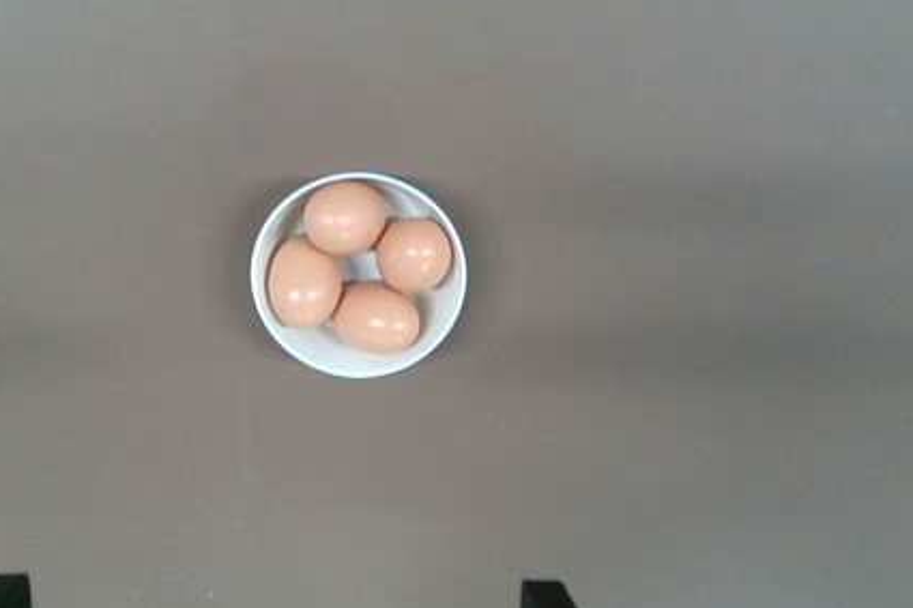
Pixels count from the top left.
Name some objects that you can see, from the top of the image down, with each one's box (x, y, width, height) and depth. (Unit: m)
white bowl: [251, 172, 215, 206]; 0.491 m
brown egg: [303, 180, 84, 76]; 0.454 m
brown egg: [376, 217, 77, 77]; 0.458 m
brown egg: [266, 236, 76, 93]; 0.467 m
brown egg: [333, 284, 88, 70]; 0.463 m

